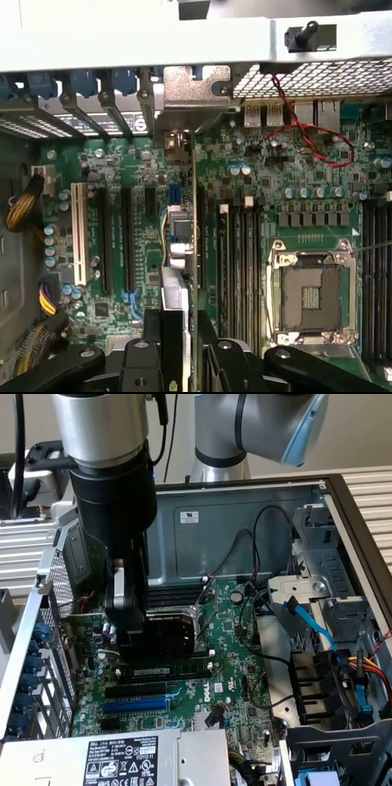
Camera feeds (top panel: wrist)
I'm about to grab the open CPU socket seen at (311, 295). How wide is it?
It's about 7.6 centimetres across.
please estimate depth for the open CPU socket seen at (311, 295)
27.5 centimetres from the camera.
